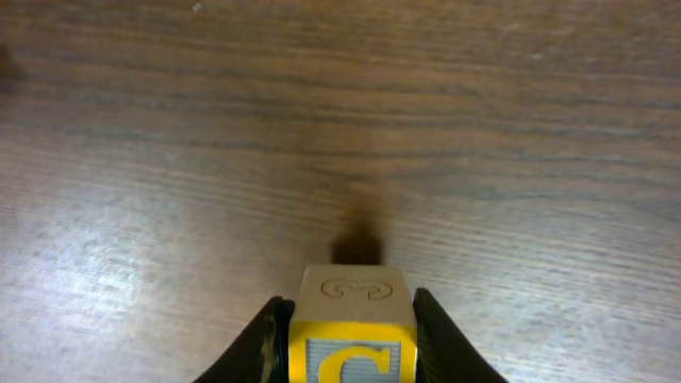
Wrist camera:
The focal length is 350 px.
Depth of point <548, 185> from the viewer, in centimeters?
Depth: 10.5 cm.
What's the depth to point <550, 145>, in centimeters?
The camera is 10.2 cm from point <550, 145>.
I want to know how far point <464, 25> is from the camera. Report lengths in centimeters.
It's about 9.4 cm away.
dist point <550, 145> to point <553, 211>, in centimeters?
Estimated: 2.1 cm.
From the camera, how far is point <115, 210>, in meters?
0.115 m, roughly.
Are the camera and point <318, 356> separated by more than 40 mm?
yes
